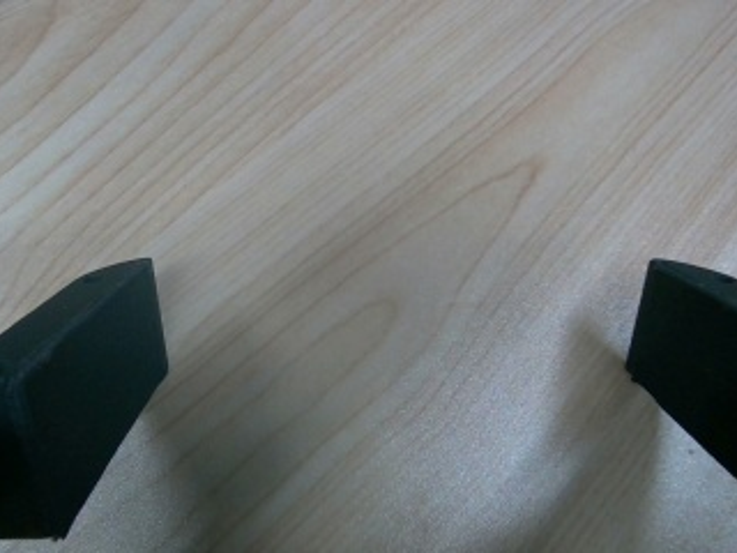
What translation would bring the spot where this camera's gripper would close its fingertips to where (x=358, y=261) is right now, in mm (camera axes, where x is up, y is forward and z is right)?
(6, 14, -9)

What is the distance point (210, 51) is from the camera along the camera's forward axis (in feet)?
0.514

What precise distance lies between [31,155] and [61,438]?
109 millimetres

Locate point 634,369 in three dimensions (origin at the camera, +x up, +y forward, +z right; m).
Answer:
(-0.020, 0.110, 0.058)

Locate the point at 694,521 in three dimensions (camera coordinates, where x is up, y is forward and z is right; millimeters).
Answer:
(-49, 101, 65)

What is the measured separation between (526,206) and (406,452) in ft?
0.232

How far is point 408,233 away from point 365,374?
0.038m

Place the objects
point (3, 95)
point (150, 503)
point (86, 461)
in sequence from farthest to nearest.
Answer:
point (3, 95) → point (150, 503) → point (86, 461)

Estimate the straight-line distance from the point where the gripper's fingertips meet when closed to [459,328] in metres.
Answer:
0.019

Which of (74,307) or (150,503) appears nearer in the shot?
(74,307)

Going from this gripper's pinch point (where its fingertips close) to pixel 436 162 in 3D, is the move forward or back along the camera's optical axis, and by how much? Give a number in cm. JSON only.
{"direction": "forward", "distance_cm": 2.8}

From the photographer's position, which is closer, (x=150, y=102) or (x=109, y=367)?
(x=109, y=367)

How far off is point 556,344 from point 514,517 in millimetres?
39

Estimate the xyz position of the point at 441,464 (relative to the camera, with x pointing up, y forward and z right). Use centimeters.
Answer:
(-4.0, 10.5, 1.5)

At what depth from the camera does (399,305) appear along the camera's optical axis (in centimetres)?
12.1

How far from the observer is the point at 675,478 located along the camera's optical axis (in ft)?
0.344

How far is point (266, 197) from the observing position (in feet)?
0.439

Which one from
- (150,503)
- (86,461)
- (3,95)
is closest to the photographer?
(86,461)

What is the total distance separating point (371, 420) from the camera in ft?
0.359

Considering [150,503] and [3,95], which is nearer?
[150,503]

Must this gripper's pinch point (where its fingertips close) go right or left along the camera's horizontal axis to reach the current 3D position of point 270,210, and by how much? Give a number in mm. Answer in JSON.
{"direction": "left", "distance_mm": 33}

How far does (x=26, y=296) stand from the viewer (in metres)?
0.120

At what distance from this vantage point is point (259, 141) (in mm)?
142

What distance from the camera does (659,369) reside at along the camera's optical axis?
0.090 metres

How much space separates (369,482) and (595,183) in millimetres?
97

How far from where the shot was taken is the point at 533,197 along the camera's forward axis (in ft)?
0.442

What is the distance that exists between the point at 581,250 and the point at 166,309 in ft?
0.342
